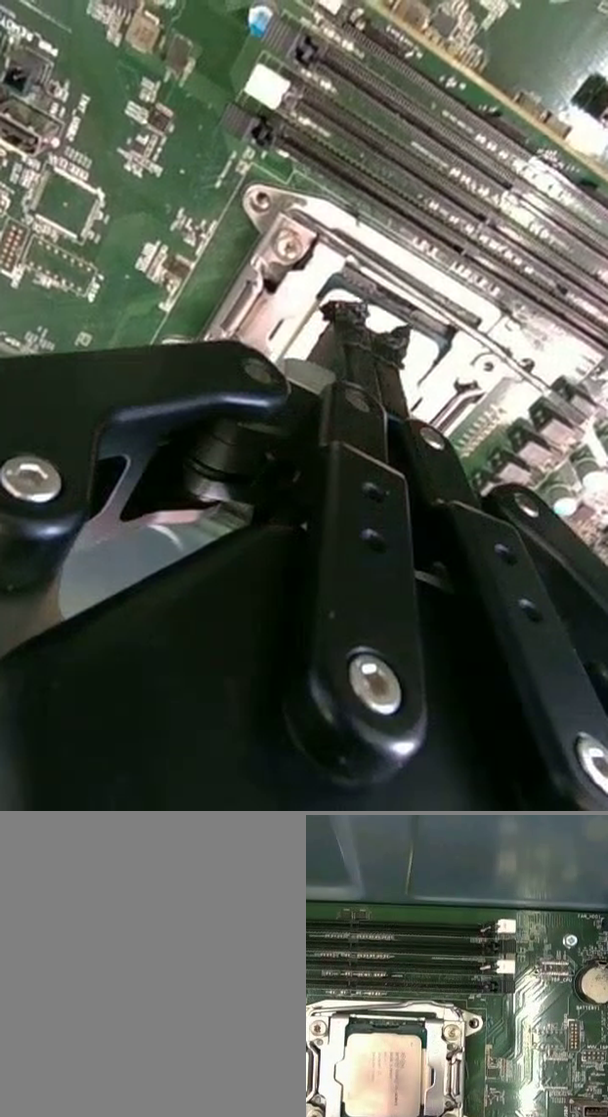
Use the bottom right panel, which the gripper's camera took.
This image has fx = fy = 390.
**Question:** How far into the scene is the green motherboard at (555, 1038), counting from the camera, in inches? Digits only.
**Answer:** 8.6

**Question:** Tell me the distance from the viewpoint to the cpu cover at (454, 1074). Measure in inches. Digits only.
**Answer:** 7.9

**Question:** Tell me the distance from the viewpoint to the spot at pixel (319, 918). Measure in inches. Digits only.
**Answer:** 7.9

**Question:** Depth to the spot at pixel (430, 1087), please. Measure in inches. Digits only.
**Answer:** 7.7

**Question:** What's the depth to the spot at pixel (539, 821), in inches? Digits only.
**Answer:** 5.0

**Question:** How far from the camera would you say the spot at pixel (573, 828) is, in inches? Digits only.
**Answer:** 5.3

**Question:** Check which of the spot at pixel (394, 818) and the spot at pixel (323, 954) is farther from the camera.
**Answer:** spot at pixel (323, 954)

